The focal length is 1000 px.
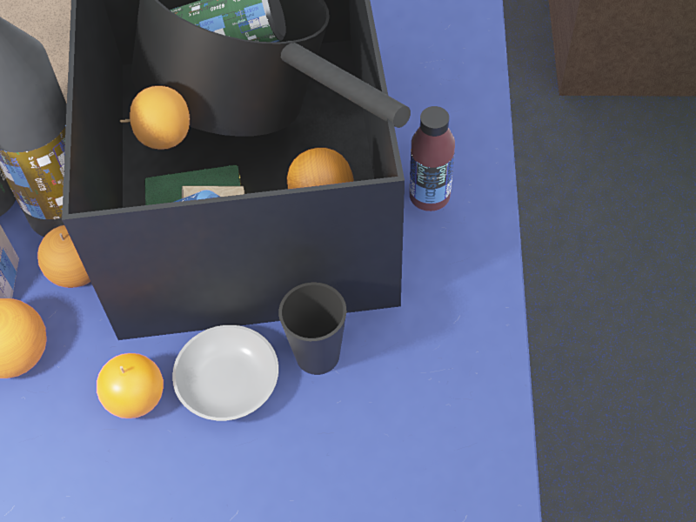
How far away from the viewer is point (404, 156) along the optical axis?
117.5 cm

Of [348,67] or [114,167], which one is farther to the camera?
[348,67]

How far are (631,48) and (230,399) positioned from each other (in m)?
1.577

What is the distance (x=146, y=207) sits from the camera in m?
0.872

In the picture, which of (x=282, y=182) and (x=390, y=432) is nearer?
(x=390, y=432)

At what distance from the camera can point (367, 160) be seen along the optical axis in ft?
3.837

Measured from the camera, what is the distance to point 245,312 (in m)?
1.037

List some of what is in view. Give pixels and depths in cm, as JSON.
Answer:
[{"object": "bottle", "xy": [431, 160], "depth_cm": 105.5}, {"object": "bowl", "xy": [225, 372], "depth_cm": 102.4}]

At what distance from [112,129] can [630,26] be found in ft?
4.675

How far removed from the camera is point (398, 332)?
1.048 meters

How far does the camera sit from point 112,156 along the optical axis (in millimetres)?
1118

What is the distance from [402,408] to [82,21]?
1.690 feet

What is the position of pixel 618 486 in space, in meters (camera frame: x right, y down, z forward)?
(0.503, 0.420, 1.865)

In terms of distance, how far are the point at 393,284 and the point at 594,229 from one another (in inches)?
49.54

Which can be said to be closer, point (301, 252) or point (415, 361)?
point (301, 252)

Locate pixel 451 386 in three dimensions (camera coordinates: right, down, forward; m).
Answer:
(0.105, 0.127, 1.013)

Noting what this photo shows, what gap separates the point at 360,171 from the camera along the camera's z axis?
3.808 feet

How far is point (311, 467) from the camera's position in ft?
3.183
